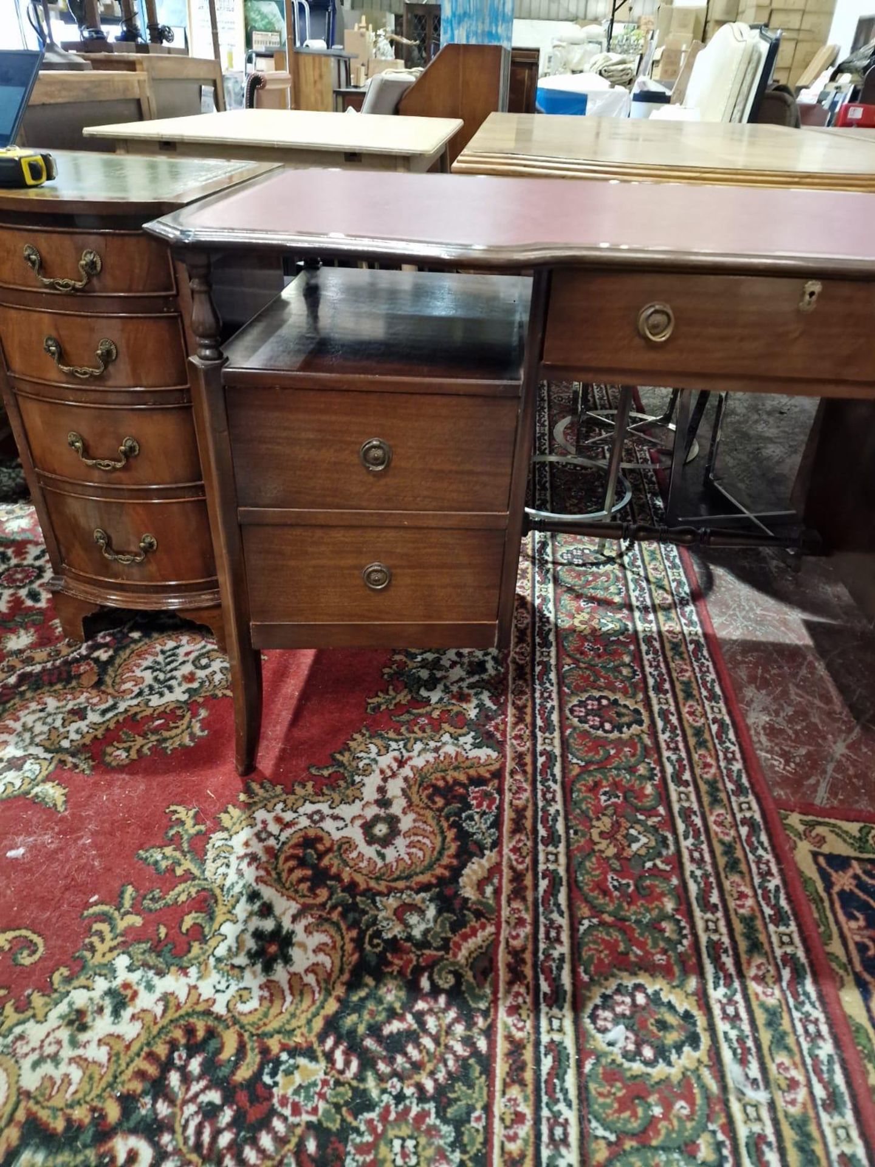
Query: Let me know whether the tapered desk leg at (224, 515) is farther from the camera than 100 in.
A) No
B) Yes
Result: A) No
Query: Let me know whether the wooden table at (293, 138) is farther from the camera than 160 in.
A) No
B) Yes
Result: A) No
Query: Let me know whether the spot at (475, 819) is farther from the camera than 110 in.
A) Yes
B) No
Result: B) No
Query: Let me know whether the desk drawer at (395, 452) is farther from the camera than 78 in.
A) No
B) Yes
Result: A) No
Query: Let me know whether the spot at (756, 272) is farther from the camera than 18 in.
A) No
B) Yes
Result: B) Yes
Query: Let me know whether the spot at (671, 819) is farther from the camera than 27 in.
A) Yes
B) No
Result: A) Yes
